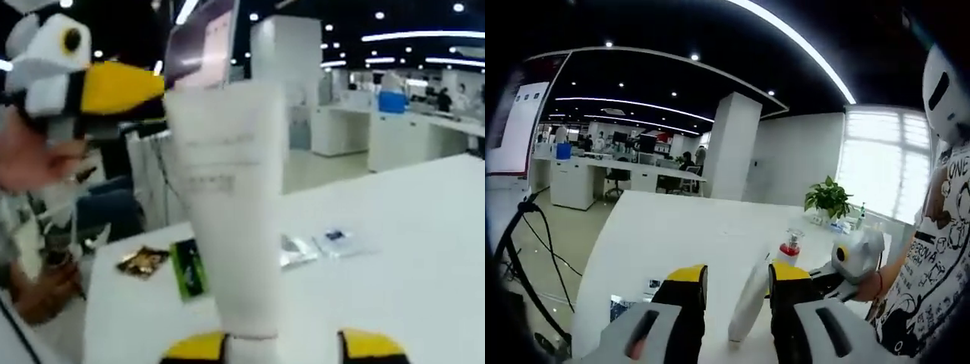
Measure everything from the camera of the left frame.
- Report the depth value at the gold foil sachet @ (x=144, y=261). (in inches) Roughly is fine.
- Its depth is about 12 inches.
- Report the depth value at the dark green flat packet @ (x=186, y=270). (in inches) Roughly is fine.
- Its depth is about 11 inches.
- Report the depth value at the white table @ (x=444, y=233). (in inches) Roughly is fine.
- Its depth is about 11 inches.
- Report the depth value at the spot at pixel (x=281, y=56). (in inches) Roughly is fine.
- Its depth is about 159 inches.
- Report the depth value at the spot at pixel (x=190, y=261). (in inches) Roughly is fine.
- Its depth is about 12 inches.
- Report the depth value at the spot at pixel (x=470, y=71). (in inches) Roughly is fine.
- Its depth is about 139 inches.
